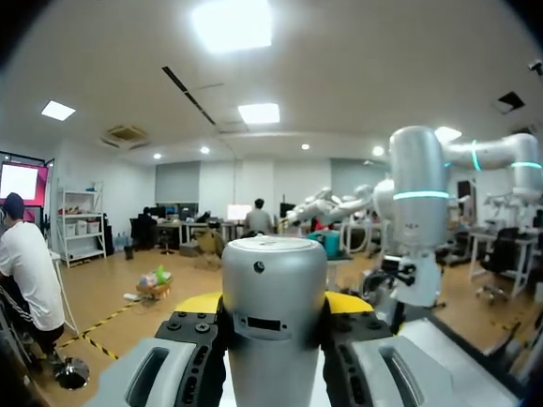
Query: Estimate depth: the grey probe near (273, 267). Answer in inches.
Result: 2.8 inches
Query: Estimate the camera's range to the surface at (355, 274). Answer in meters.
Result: 2.875 meters
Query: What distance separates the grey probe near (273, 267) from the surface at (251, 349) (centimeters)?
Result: 4.0 centimeters
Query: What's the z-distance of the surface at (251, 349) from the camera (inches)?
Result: 2.7 inches
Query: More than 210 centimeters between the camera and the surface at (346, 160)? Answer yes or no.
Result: Yes
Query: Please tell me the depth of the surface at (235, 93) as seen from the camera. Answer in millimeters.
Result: 2358 millimeters
